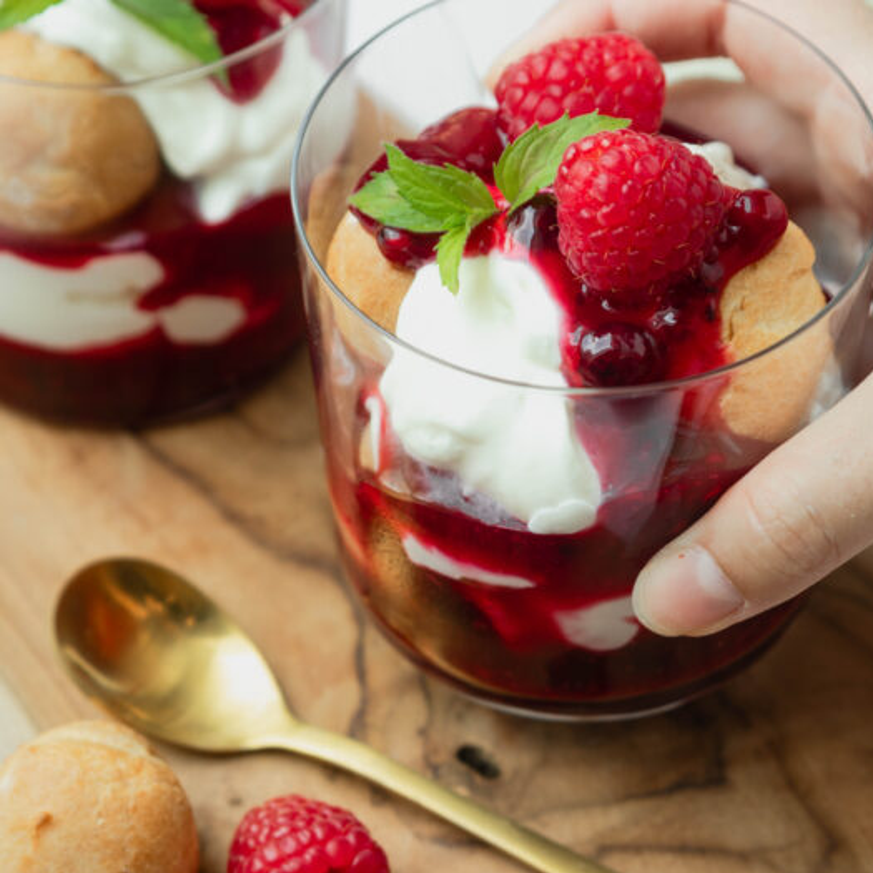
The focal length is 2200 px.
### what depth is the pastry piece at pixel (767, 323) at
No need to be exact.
29 centimetres

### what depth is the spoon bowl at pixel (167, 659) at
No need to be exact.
34 centimetres

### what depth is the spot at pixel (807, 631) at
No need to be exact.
34 centimetres

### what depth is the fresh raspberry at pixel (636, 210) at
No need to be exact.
27 centimetres

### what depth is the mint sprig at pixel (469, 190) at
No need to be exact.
29 centimetres

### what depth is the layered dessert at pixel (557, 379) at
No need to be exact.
28 centimetres

